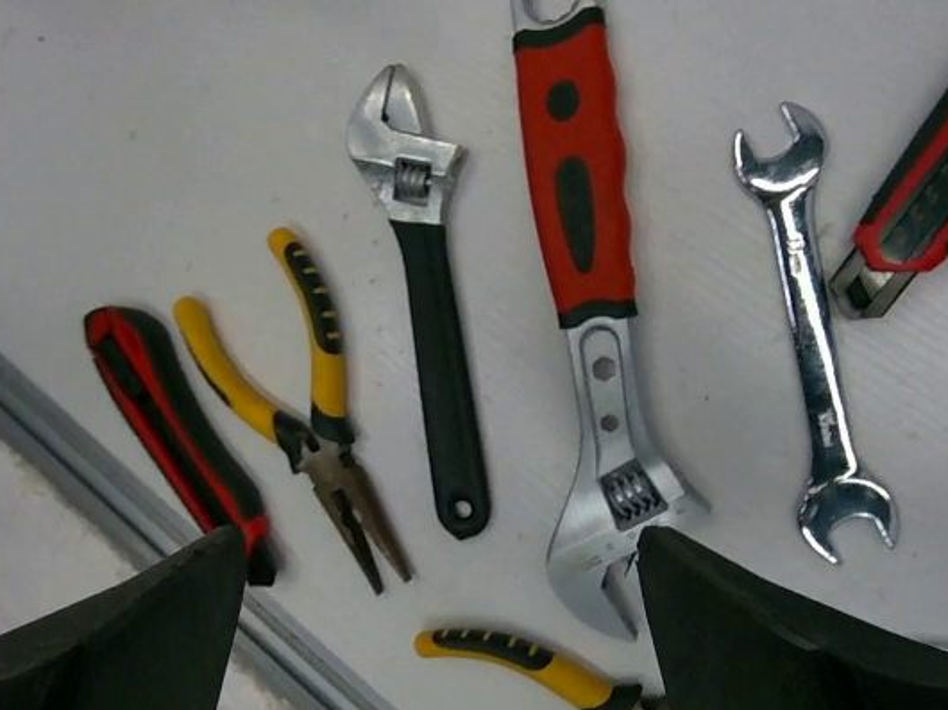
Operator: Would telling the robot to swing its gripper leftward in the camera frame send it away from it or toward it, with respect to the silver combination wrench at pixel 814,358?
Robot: away from it
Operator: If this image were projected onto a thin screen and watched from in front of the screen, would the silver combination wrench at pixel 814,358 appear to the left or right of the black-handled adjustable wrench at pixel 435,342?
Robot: right
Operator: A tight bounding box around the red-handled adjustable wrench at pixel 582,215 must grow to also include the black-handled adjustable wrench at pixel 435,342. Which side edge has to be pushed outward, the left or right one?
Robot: left
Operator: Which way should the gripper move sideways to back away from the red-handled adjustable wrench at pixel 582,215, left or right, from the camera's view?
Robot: left
